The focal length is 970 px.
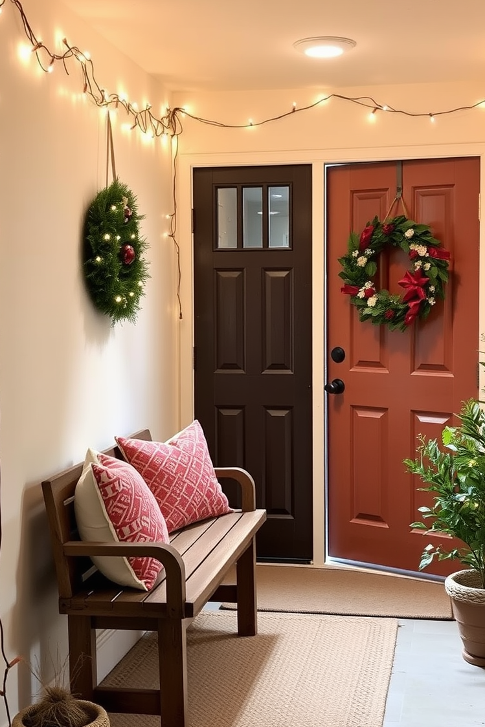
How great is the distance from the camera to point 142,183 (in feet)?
13.7

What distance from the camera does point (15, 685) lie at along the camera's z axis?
2812 millimetres

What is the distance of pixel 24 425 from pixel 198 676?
3.96 feet

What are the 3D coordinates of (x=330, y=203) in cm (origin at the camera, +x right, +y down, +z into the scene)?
(43, -78, 471)

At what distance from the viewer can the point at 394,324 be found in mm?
4537

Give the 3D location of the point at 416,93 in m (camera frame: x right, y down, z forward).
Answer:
(0.81, -1.26, 4.53)

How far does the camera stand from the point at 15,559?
111 inches

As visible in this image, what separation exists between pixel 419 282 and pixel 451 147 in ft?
2.10

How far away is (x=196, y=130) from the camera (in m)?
4.76

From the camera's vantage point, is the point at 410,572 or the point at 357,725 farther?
the point at 410,572

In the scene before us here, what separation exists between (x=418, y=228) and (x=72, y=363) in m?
1.91

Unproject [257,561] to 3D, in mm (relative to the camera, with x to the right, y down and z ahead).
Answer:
(75, 997, 4853)

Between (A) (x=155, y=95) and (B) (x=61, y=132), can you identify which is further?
(A) (x=155, y=95)

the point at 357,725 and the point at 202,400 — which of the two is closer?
the point at 357,725

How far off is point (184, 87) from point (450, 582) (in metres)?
2.58

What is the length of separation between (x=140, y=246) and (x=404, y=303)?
1.39 m

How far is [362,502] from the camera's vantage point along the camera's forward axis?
15.5ft

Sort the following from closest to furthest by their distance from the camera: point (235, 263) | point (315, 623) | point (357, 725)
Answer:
point (357, 725)
point (315, 623)
point (235, 263)

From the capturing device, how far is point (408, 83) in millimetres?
4515

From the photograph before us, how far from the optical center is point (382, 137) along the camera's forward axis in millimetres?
4558

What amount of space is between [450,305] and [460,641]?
1.54 metres

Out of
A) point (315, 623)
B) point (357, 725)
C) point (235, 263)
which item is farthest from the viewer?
point (235, 263)

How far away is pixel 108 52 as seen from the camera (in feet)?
12.2
